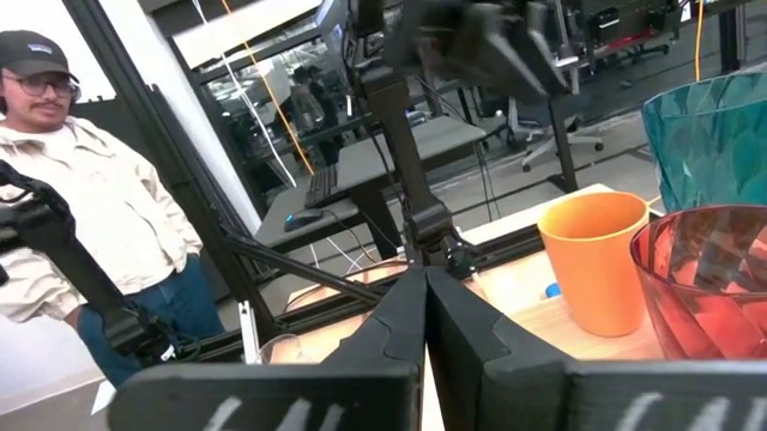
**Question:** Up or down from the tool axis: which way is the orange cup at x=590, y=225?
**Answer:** Move down.

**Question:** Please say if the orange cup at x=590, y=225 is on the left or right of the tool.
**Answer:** Easy: right.

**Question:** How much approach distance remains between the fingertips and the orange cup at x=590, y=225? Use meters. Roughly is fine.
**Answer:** 0.21 m.

